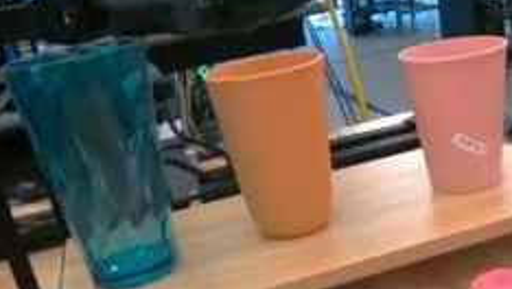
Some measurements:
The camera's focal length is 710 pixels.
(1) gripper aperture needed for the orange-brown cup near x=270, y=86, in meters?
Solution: It's about 0.071 m across.
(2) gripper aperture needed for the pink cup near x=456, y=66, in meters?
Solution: Probably around 0.064 m.
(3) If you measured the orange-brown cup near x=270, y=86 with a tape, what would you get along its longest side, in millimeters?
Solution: I'd guess 139 mm.
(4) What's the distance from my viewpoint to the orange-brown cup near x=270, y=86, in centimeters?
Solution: 46.9 cm or so.
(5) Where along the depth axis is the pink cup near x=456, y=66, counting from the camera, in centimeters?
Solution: 51.2 cm, roughly.
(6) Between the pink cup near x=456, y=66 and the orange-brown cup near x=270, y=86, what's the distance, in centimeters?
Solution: I'd say 13.8 cm.
